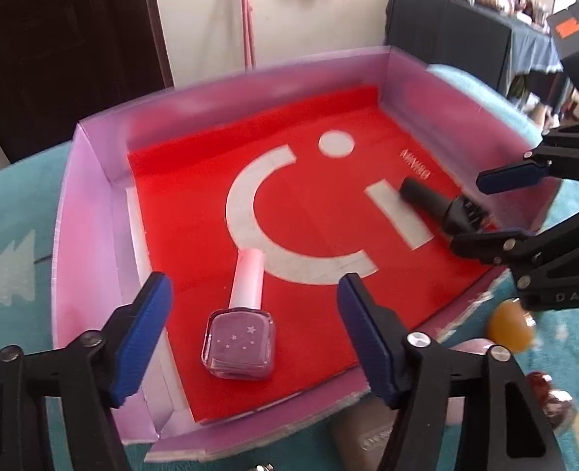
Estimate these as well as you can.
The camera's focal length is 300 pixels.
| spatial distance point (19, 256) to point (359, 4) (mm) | 1499 |
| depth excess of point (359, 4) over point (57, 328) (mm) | 975 |
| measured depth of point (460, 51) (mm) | 920 |
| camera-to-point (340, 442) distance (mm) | 121 |
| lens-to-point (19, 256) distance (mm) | 184 |
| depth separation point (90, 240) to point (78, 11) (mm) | 337 |
